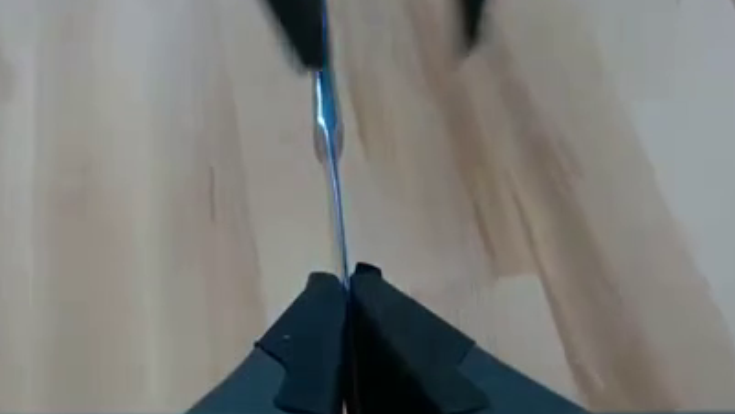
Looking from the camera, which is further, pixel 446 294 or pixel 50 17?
pixel 50 17

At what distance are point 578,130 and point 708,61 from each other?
51 mm

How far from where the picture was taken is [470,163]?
211 mm

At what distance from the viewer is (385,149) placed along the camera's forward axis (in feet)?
0.71

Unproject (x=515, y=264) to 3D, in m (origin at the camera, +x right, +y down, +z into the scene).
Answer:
(0.046, 0.018, 0.195)

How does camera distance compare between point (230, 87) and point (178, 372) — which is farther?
point (230, 87)

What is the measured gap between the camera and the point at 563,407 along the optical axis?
2.52 inches

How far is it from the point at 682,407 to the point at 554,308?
0.137ft

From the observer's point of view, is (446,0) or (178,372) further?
(446,0)

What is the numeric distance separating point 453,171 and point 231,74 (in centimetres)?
9.8

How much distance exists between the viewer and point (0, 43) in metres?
0.26

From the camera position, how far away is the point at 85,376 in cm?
19.5

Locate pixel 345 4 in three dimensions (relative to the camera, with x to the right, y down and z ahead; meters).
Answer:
(-0.010, -0.083, 0.244)

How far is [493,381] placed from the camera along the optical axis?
0.07m

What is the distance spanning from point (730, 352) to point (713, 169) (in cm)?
5.8

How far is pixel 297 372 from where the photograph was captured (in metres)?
0.07

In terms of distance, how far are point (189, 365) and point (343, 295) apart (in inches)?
4.80

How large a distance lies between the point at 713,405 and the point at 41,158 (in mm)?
248

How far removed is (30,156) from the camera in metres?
0.23

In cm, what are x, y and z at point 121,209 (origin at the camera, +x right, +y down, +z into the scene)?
(-9.4, 0.1, 21.8)

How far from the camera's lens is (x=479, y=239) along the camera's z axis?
0.20m
